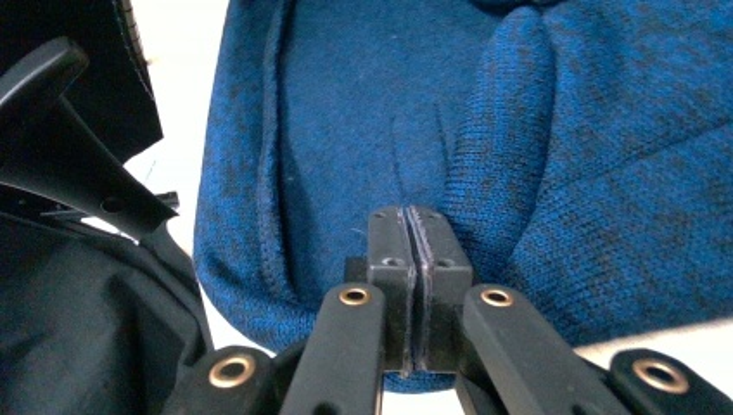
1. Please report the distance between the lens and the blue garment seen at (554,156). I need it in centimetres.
10.2 cm
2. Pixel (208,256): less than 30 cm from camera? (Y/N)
Y
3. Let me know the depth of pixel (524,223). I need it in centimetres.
9.7 cm
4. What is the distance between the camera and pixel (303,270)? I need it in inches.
5.3 in
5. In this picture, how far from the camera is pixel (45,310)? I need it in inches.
10.0 in
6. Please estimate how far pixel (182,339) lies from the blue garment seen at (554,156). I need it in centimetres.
24.7 cm
